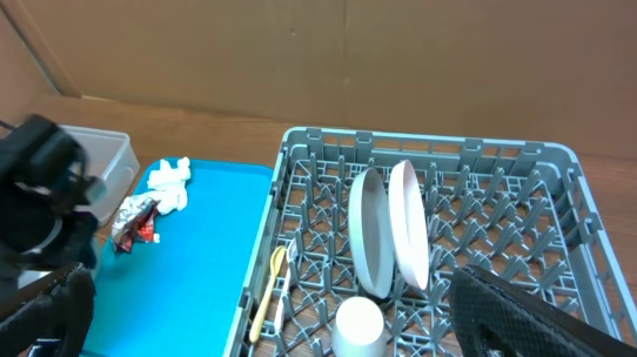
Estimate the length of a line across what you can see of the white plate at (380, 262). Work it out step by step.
Actual span ≈ 16.8 cm
Edge pixels: (363, 171), (376, 296)
Apparent span = √((376 - 363)² + (296 - 171)²) = 126 px
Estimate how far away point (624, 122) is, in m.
0.655
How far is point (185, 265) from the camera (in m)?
0.684
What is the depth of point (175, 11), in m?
0.783
